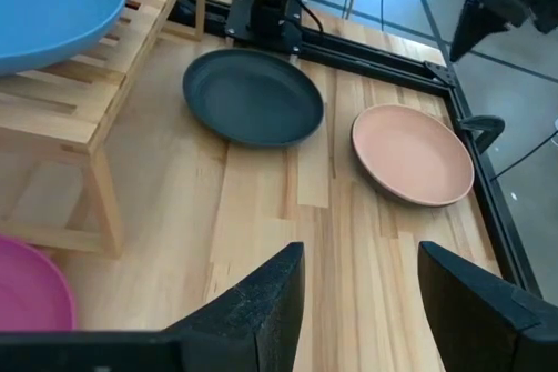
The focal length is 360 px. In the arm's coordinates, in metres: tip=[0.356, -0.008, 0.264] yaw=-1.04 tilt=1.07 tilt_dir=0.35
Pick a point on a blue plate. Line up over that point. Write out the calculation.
Blue plate: pixel (41, 26)
Where the gripper would land: below the picture
Gap right in the picture ≈ -0.192 m
Gap up in the picture ≈ 0.188 m
Picture right, in the arm's axes = (cos(yaw), sin(yaw)) = (cos(-1.04), sin(-1.04)) = (0.506, -0.862)
Picture up, in the arm's axes = (-sin(yaw), cos(yaw)) = (0.862, 0.506)
Move = gap right × picture right + gap up × picture up = -0.192 × (0.506, -0.862) + 0.188 × (0.862, 0.506) = (0.065, 0.261) m
Target = tip + move = (0.356, -0.008) + (0.065, 0.261) = (0.421, 0.253) m
Distance to move = √(0.065² + 0.261²) = 0.269 m
Lined up before moving (within 0.02 m)? 0.269 ≥ 0.02, so no
